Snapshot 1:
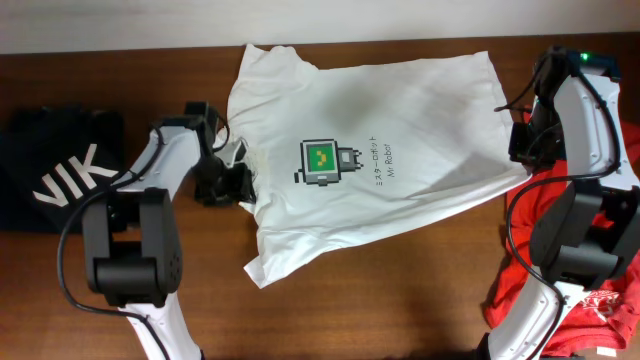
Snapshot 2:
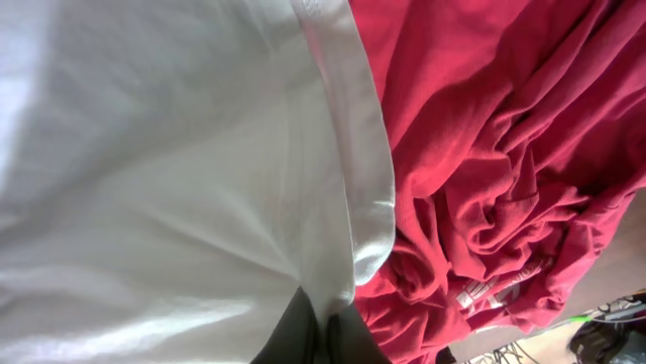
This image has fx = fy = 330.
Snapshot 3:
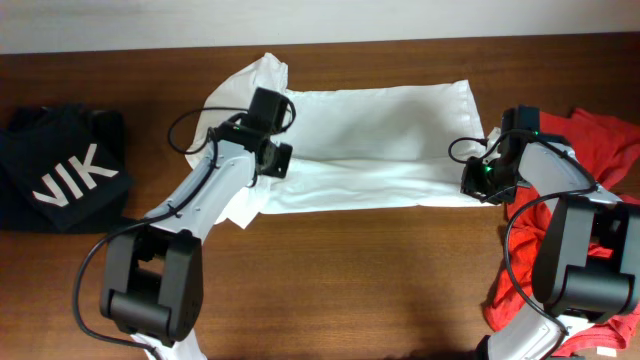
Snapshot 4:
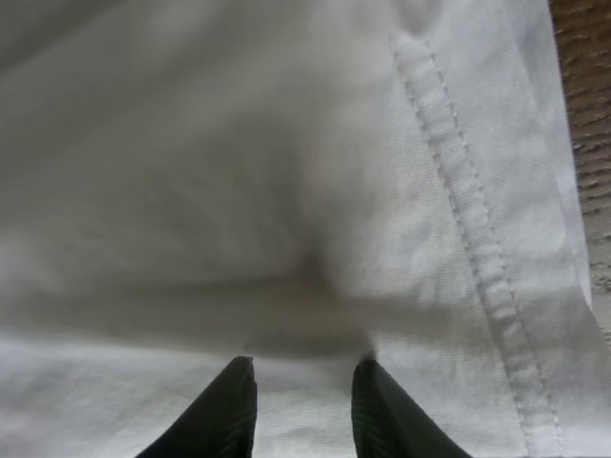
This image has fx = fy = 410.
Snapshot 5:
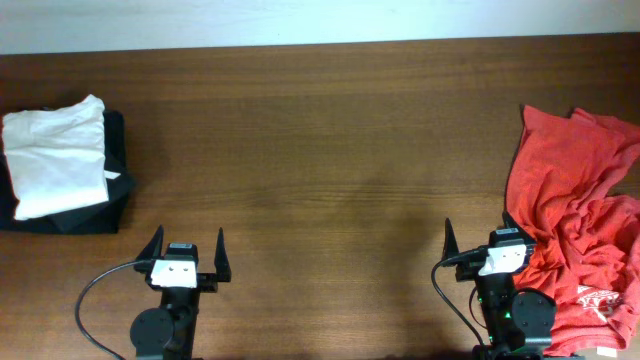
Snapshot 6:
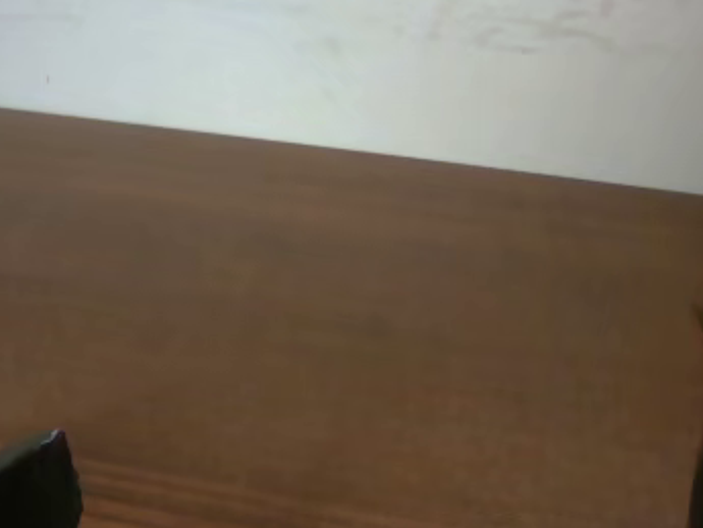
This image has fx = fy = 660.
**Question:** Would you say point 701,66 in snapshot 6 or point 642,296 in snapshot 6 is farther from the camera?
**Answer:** point 701,66 in snapshot 6

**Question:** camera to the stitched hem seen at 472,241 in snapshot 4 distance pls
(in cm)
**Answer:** 9.1

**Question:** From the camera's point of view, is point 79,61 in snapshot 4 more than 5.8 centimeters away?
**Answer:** Yes

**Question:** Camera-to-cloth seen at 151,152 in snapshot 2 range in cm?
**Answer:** 17.6

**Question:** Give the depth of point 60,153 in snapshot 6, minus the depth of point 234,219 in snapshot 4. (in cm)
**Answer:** 47.2

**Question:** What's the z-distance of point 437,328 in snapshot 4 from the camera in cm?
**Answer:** 9.9

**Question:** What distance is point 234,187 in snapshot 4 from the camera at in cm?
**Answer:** 9.4

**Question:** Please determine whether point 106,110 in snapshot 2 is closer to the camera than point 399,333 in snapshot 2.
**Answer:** Yes

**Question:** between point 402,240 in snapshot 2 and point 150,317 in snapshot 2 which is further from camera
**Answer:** point 402,240 in snapshot 2

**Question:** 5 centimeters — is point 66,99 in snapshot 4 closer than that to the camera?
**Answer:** No

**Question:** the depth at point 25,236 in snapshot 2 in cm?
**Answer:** 17.4

